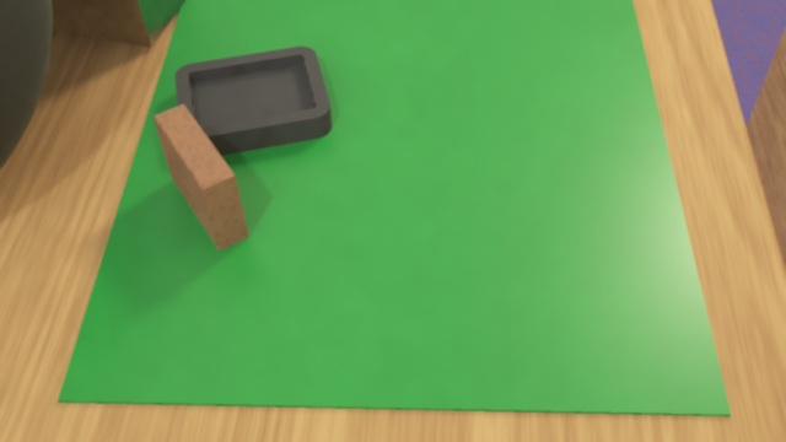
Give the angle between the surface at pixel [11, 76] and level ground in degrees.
78 degrees

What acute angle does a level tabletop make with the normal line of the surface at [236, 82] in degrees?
89 degrees

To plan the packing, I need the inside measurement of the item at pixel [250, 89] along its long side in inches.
2.6 in

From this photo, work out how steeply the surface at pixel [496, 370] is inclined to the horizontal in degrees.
0 degrees

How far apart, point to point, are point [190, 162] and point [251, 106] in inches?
3.6 in

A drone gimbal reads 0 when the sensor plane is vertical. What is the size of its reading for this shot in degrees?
50 degrees

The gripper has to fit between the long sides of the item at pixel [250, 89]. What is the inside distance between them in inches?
1.9 in

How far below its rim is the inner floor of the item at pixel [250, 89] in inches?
0.3 in

